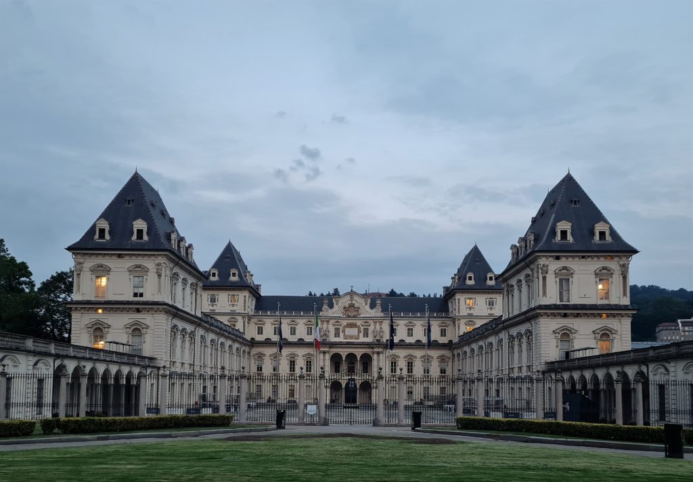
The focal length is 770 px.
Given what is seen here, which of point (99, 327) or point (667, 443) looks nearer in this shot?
point (667, 443)

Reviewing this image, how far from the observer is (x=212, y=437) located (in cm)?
3531

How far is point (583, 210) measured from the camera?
215 ft

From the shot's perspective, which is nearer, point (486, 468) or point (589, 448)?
point (486, 468)

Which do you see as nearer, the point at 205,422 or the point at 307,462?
the point at 307,462

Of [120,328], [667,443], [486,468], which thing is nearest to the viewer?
[486,468]

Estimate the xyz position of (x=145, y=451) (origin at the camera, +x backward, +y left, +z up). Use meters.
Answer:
(-25.94, 6.75, -7.06)

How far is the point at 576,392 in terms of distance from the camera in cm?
5088

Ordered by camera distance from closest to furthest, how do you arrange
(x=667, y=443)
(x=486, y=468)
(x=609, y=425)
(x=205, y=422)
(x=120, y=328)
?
(x=486, y=468), (x=667, y=443), (x=609, y=425), (x=205, y=422), (x=120, y=328)

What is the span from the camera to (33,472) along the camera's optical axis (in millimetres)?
19438

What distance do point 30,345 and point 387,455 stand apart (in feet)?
84.2

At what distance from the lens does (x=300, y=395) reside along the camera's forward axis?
4956 cm

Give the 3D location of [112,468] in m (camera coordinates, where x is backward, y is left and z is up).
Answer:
(-20.80, 6.30, -6.10)

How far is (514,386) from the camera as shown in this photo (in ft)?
233

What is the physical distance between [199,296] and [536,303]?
34.9m

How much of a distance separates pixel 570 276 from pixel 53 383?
3966 centimetres

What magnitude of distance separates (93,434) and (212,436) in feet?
18.0

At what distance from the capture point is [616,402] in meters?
43.2

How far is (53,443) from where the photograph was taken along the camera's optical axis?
31.2 meters

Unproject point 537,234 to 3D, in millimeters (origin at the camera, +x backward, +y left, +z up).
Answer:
(-67000, -16548, 556)

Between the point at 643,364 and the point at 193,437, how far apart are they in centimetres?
2630

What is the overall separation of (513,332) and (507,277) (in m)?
5.97

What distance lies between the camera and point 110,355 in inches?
2093
